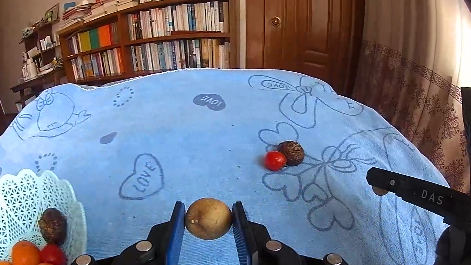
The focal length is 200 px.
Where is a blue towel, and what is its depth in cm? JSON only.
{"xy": [195, 139], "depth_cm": 31.0}
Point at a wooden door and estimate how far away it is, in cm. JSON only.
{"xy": [301, 8], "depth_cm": 97.4}
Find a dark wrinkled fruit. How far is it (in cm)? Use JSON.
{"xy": [52, 225], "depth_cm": 15.3}
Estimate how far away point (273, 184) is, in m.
0.238
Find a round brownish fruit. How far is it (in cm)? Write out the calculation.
Position in the image: (208, 218)
Endpoints: (207, 240), (209, 197)
Apparent size = √((209 − 207)² + (240 − 197)²) = 43 px
Actual size ≈ 2.6 cm
Distance = focal length × actual size ÷ apparent size = 200 × 2.6 ÷ 43 = 12.1 cm
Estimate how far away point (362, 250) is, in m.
0.153
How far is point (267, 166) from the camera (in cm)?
25.6
